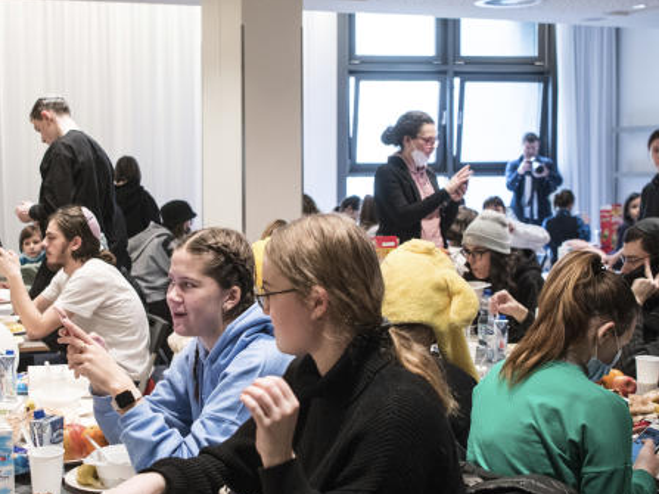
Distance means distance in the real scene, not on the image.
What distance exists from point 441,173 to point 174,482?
8.96 m

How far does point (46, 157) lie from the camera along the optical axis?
541cm

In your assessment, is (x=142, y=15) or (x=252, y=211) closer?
(x=252, y=211)

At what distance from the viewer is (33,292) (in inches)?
198

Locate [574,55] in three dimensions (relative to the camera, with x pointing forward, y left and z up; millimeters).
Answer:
(10701, -2805, 2223)

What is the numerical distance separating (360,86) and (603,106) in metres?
2.98

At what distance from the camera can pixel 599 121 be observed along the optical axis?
10.8 meters

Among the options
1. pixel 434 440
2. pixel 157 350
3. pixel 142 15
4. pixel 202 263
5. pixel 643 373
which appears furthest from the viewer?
pixel 142 15

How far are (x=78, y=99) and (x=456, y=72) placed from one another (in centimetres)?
433

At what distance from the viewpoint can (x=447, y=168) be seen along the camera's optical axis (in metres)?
10.5

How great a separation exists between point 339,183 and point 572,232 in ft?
8.34

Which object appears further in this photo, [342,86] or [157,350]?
[342,86]

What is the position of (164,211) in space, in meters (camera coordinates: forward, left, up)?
(6.26, 1.18, 0.25)

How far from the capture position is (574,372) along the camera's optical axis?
2189mm

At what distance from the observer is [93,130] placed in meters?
8.45

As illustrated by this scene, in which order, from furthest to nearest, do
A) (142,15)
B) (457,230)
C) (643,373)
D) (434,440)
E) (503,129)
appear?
1. (503,129)
2. (142,15)
3. (457,230)
4. (643,373)
5. (434,440)

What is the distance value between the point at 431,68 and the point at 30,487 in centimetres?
864

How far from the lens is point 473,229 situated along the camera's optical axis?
4.29 metres

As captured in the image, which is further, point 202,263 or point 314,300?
point 202,263

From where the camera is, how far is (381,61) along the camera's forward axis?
9.96 m

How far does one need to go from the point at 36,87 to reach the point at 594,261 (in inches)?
270

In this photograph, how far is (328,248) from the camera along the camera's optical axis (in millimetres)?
1774

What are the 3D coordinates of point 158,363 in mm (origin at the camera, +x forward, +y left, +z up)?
(4972, 967, -657)
